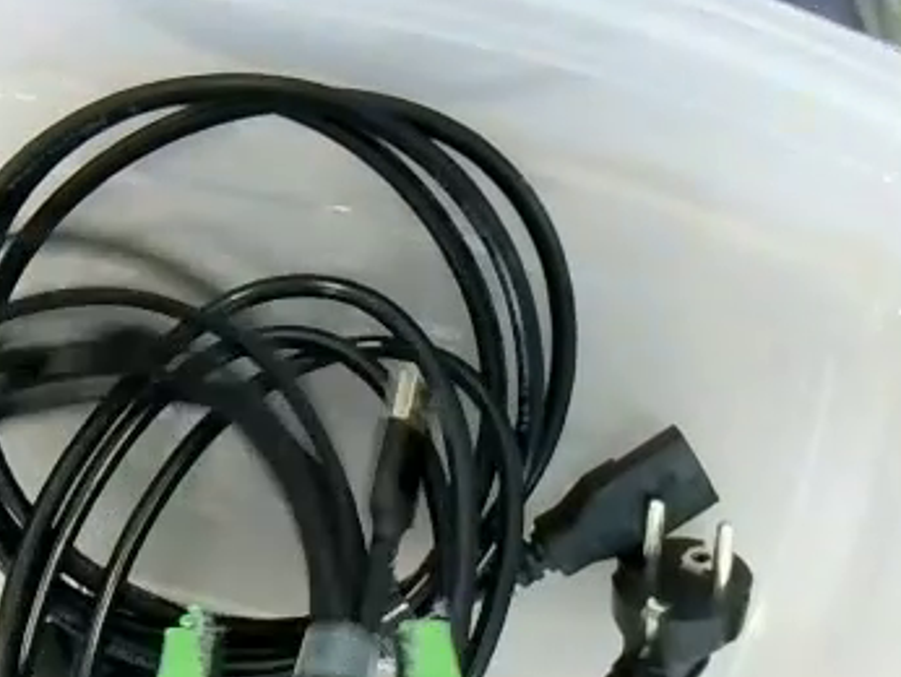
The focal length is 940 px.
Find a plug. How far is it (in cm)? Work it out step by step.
Location: (595, 527)
Edge pixels: (532, 564), (697, 459)
Apparent span = √((697 - 532)² + (564 - 459)²) = 196 px
Actual span ≈ 4.9 cm
Depth = focal length × actual span / apparent span = 940 × 4.9 / 196 = 23.5 cm
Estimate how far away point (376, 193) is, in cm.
23.1
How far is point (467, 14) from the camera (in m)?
0.141
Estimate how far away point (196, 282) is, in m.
0.242
